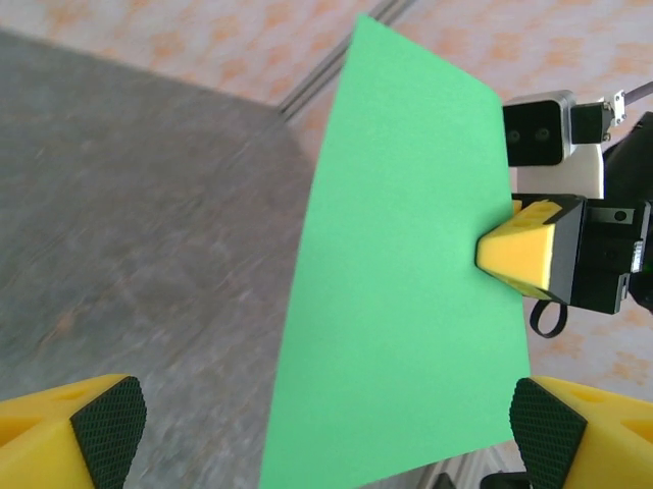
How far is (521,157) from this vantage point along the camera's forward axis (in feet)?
0.854

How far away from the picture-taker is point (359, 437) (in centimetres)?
17.2

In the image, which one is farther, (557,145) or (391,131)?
(557,145)

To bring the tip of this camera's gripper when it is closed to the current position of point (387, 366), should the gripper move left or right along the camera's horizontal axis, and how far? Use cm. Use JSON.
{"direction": "right", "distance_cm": 2.7}

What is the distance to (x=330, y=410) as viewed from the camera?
160 mm

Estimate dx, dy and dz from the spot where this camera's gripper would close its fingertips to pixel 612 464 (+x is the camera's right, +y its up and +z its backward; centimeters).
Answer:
(4.5, 0.0, 3.1)

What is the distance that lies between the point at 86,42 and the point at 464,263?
0.555 meters

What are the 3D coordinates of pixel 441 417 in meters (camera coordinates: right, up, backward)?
(0.061, -0.087, -0.203)

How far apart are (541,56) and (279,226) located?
52.3 centimetres

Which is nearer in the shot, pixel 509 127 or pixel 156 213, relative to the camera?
pixel 509 127

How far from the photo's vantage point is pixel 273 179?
2.284 ft

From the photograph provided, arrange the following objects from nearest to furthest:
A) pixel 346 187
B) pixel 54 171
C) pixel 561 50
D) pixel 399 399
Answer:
pixel 346 187
pixel 399 399
pixel 54 171
pixel 561 50

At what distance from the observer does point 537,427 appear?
0.083 m

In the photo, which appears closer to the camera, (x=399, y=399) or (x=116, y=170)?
(x=399, y=399)

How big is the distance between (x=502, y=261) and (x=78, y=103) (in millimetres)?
483

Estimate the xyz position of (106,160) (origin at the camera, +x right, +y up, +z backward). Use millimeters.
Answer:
(-240, 95, -445)

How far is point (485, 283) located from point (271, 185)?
0.507m

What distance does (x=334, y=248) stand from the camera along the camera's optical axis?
14.8 cm

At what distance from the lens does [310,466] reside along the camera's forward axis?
0.522 feet

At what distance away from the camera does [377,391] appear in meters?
0.173

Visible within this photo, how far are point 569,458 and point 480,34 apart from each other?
31.39 inches

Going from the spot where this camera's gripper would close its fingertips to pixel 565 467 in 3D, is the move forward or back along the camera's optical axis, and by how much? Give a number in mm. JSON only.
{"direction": "back", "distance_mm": 19}

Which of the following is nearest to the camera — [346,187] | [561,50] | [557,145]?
[346,187]

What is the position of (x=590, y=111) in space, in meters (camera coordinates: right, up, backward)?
(0.159, 0.079, -0.235)

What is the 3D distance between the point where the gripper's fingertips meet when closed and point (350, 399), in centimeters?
7.8

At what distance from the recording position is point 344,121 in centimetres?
13.8

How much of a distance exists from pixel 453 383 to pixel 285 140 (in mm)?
679
